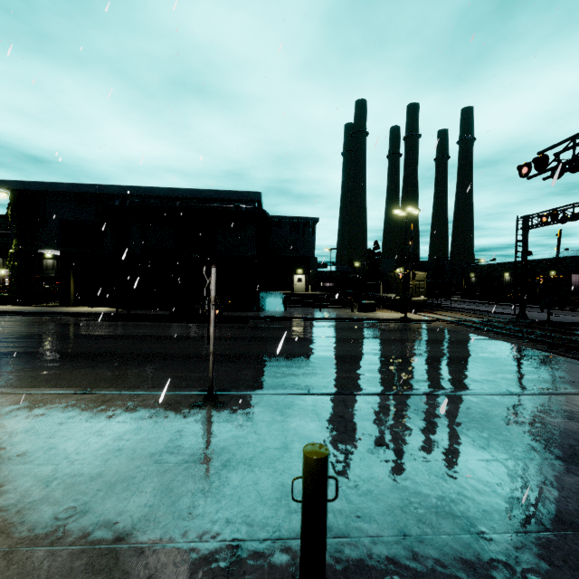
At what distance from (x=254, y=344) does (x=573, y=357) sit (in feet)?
44.4

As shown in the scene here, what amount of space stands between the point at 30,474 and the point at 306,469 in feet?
12.7

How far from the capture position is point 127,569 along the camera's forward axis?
99.7 inches

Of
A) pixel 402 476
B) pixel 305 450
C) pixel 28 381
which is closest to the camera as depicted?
pixel 305 450

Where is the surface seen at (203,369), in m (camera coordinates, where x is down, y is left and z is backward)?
(2.56, 2.76, -9.24)

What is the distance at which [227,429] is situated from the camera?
16.4ft

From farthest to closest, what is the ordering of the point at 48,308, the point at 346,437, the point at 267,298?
the point at 267,298
the point at 48,308
the point at 346,437

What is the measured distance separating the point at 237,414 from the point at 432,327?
18.4 m

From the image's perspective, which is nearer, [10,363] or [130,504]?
[130,504]

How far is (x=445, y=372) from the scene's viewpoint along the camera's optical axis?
965cm

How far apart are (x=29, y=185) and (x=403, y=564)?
33610 mm

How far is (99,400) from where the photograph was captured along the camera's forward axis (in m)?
6.05

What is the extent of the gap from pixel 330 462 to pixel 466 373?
25.0 feet

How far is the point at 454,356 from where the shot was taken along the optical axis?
38.9 ft

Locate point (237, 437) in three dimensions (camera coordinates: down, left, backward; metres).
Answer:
(2.42, 0.85, -4.74)

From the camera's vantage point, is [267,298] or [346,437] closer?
[346,437]

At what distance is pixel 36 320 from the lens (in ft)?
61.4

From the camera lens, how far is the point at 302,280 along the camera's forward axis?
41000 millimetres

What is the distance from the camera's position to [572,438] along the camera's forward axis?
16.4 feet

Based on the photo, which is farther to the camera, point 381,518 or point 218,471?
point 218,471

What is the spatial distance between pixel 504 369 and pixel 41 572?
12.4 meters

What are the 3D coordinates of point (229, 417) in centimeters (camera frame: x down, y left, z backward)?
(240, 113, -543)

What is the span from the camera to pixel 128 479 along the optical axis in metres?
3.68
